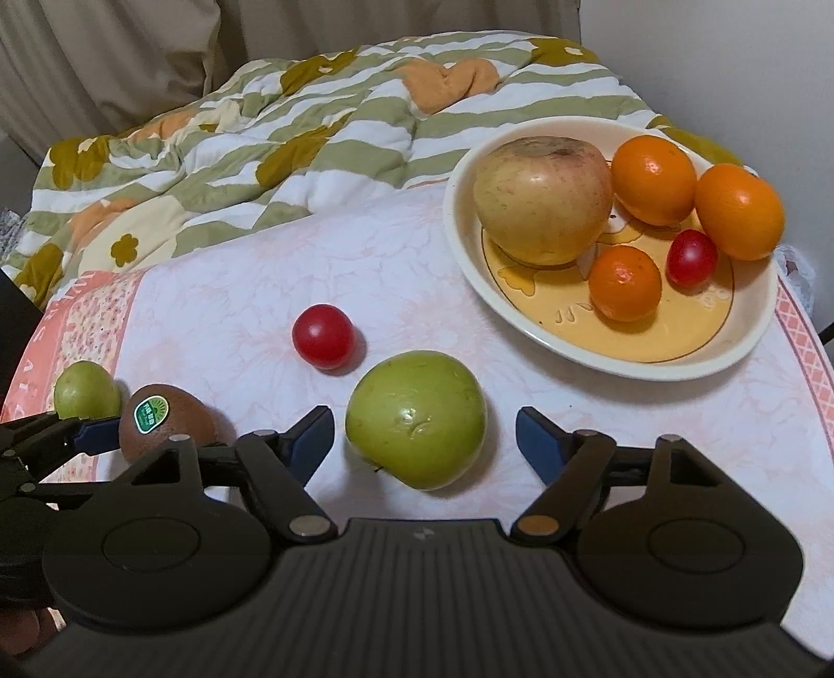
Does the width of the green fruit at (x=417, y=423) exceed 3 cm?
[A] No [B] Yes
B

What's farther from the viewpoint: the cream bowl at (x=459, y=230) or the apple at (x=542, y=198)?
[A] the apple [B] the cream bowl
B

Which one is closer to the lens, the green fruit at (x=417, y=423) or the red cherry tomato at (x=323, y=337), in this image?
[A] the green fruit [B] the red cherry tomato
A

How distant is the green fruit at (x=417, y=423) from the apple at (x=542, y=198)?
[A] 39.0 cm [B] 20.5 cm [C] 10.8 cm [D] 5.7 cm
C

